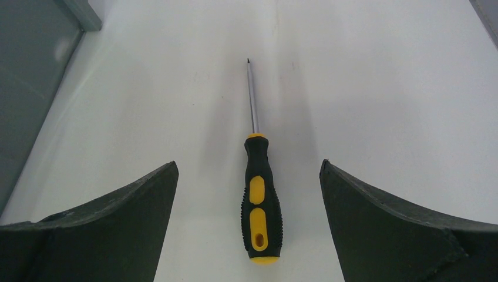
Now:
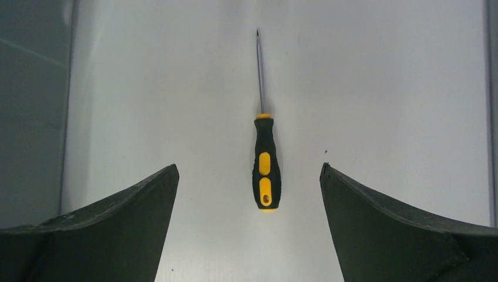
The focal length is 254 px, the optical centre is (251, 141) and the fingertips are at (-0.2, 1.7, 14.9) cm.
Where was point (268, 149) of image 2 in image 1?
[261, 173]
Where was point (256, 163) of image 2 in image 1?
[246, 192]
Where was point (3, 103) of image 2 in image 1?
out of view
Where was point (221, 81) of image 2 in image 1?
[207, 109]
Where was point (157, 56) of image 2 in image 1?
[142, 88]
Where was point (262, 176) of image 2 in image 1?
[254, 206]
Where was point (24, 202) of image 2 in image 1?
out of view
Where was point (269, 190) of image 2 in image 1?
[263, 226]
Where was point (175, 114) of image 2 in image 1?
[153, 145]
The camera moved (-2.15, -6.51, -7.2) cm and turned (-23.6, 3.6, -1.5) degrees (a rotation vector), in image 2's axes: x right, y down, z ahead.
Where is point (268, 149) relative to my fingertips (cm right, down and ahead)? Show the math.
In image 1: (261, 173)
Lens distortion: small
Corrected for the turn = (261, 173) rotated by (23.6, -3.6, 1.5) degrees = (245, 66)
Parallax in y = 66 - 149 = -83 px
Pixels from centre = 66 - 141 = -75 px
Depth = (focal length * move down - pixels from centre * move ahead) / parallax = (254 * (-6.51) - (-75) * (-7.2)) / (-83) = (-1653.54 - 540) / (-83) = -2193.54 / (-83) = 26.4 cm
Right of the camera = (x - centre x) * depth / focal length = (268 - 251) * 26.4 / 254 = 1.8 cm
Down from the camera = (y - centre y) * depth / focal length = (149 - 141) * 26.4 / 254 = 0.8 cm
From the fingertips = (right, down, depth) - fingertips = (1.8, 0.8, 26.4) - (-0.2, 1.7, 14.9) = (2.0, -0.9, 11.5) cm
If I closed now, would that point be between the fingertips? no
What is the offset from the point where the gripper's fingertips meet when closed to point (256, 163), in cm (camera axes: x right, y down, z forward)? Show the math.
In image 1: (246, 192)
Lens distortion: small
Corrected for the turn = (246, 192) rotated by (23.6, -3.6, 1.5) degrees = (230, 85)
Parallax in y = 85 - 163 = -78 px
Pixels from centre = 85 - 141 = -56 px
Depth = (focal length * move down - pixels from centre * move ahead) / parallax = (254 * (-6.51) - (-56) * (-7.2)) / (-78) = (-1653.54 - 403.2) / (-78) = -2056.74 / (-78) = 26.4 cm
Right of the camera = (x - centre x) * depth / focal length = (256 - 251) * 26.4 / 254 = 0.5 cm
Down from the camera = (y - centre y) * depth / focal length = (163 - 141) * 26.4 / 254 = 2.3 cm
From the fingertips = (right, down, depth) - fingertips = (0.5, 2.3, 26.4) - (-0.2, 1.7, 14.9) = (0.7, 0.6, 11.5) cm
If I closed now, would that point be between the fingertips? no
